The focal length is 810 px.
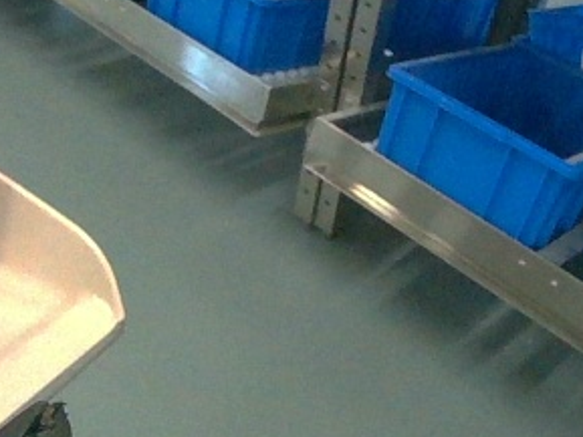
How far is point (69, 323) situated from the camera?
1.026ft

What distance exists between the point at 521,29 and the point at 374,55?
23.72 inches

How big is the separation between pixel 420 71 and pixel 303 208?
1.813ft

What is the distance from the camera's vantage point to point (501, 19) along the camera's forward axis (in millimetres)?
1936

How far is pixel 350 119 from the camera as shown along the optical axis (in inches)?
58.42

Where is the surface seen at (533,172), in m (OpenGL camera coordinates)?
(0.357, 0.069, -1.178)

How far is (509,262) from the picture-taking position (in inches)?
48.78

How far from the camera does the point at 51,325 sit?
313 millimetres

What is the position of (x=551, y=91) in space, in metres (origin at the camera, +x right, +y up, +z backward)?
(0.518, 0.254, -1.583)

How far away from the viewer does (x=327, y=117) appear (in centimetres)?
146.4

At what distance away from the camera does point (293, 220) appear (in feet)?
6.14

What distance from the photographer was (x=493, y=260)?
1.26 m

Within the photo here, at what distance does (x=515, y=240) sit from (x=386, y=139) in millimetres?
286

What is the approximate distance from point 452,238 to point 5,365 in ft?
3.54

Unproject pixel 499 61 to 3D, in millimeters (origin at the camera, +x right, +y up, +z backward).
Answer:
(400, 305, -1538)

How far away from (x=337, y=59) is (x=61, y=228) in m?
1.26

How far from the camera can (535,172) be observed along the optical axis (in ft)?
3.85
